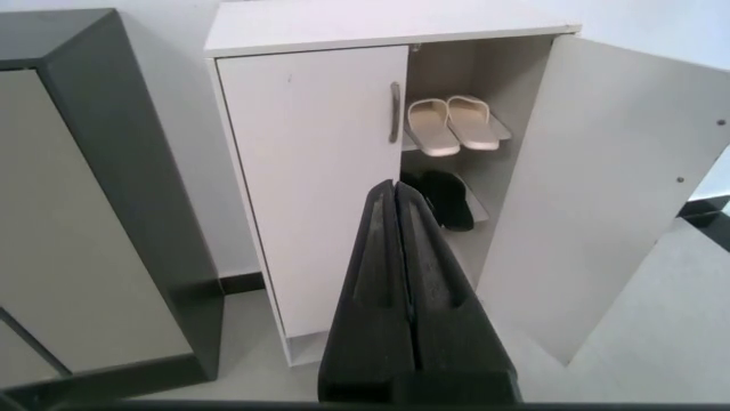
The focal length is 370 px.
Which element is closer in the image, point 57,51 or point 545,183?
point 57,51

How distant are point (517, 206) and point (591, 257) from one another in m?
0.146

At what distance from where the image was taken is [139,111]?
2.112 ft

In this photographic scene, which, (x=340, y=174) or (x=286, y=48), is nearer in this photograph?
(x=286, y=48)

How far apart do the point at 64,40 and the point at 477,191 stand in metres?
0.722

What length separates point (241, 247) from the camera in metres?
0.977

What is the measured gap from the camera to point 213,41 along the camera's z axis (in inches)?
17.63

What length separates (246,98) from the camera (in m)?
0.470

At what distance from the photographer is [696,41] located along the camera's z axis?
2.992 feet

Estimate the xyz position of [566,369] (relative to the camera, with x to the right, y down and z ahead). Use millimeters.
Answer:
(484, 375, 894)

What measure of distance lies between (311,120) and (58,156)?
0.313 metres

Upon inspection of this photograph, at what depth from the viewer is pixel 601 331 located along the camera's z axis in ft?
3.157

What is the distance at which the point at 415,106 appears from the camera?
27.48 inches

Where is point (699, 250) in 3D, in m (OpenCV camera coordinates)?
(1.035, 0.125, 1.158)

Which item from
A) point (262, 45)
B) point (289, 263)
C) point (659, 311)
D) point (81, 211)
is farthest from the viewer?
point (659, 311)

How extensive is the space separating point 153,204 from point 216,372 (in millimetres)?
451

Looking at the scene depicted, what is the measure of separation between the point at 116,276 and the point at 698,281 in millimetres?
1435

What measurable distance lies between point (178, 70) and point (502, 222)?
2.155 ft

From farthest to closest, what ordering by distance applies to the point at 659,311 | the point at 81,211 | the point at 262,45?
1. the point at 659,311
2. the point at 81,211
3. the point at 262,45

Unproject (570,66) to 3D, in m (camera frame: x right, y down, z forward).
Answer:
(0.282, -0.192, 0.511)

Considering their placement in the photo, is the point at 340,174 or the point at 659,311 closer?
the point at 340,174

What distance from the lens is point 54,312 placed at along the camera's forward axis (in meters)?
0.637

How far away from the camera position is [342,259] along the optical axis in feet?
2.275
